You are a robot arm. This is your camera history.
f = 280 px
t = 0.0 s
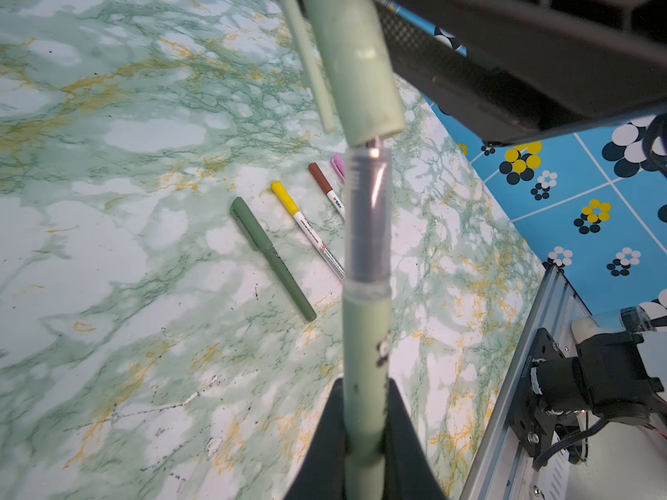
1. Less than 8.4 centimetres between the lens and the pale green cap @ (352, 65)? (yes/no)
Yes.
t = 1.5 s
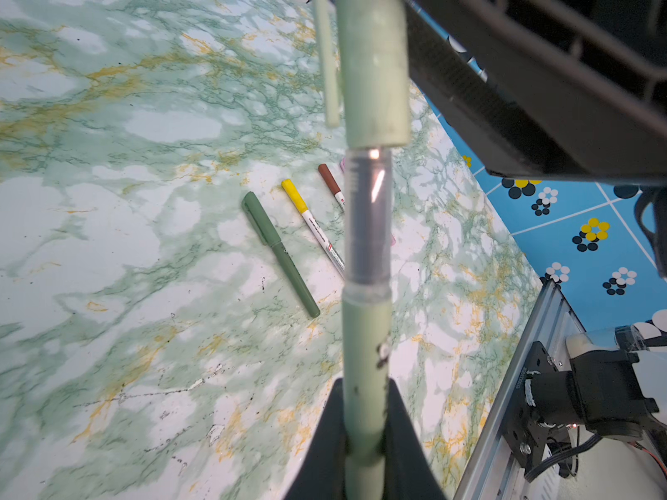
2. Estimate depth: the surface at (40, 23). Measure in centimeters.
27.0 centimetres.
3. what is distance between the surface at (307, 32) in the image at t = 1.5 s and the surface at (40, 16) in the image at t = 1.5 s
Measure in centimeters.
34.2 centimetres.
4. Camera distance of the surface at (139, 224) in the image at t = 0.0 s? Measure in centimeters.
25.4 centimetres.
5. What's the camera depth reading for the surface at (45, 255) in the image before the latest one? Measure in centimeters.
22.1 centimetres.
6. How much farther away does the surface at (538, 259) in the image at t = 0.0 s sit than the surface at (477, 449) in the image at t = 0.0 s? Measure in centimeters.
25.5 centimetres.
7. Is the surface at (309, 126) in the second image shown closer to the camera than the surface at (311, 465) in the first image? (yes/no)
No.
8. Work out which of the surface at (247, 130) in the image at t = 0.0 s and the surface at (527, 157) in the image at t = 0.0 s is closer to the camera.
The surface at (247, 130) in the image at t = 0.0 s.
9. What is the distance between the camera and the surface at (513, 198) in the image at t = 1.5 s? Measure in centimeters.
61.5 centimetres.
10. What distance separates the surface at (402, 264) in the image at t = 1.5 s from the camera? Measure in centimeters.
38.5 centimetres.
